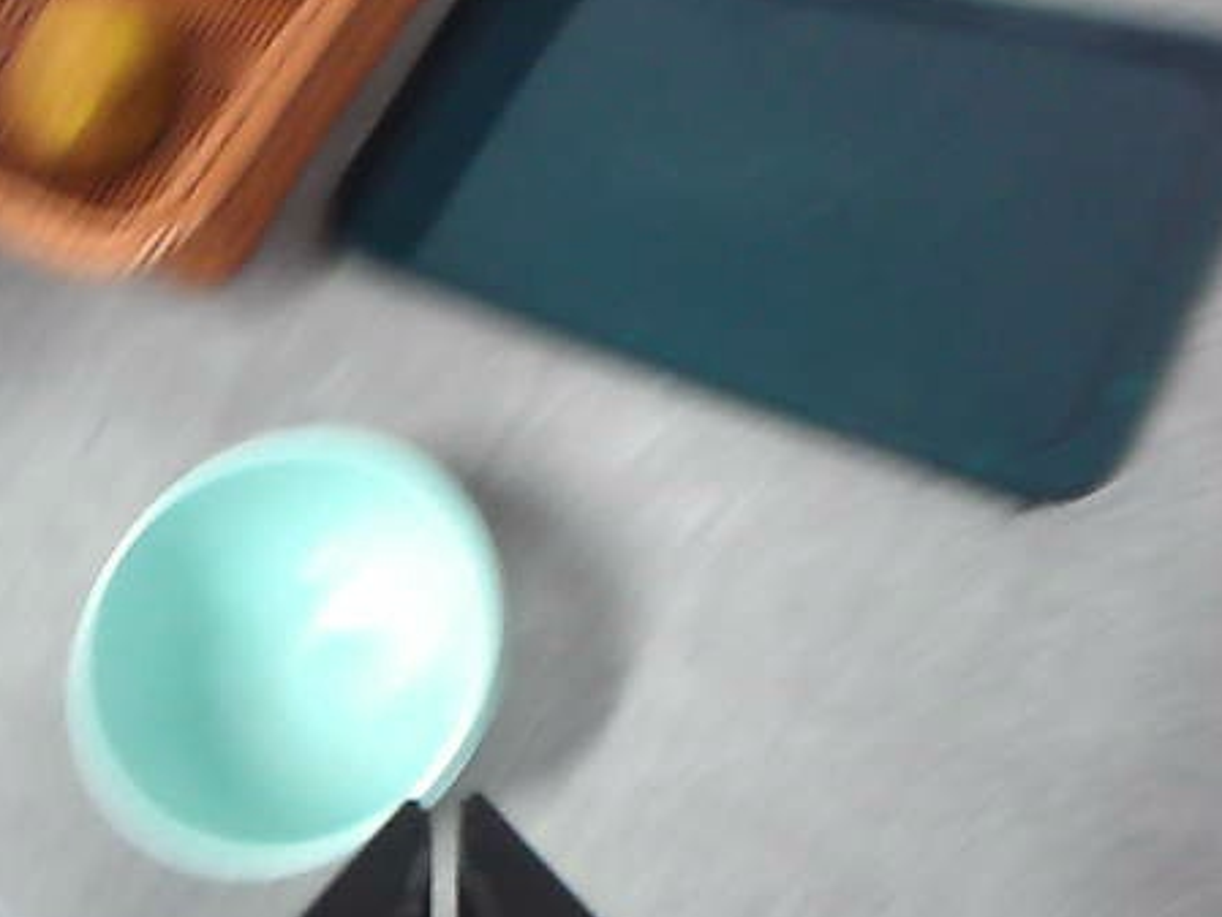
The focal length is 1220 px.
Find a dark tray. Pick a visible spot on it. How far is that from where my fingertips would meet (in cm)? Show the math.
Where the fingertips would meet: at (447, 838), depth ≈ 12.3 cm
Dark tray: at (826, 205), depth ≈ 38.4 cm
Ahead = object depth - fingertip depth = 38.4 - 12.3 = 26.1 cm
Right of the fingertips ≈ 12.0 cm
Down from the fingertips ≈ -13.5 cm
Total distance = √(ahead² + right² + down²) = √(26.1² + 12.0² + (-13.5)²) = 31.7 cm
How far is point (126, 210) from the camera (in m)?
0.478
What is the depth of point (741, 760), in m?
0.331
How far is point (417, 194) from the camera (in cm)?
43.8
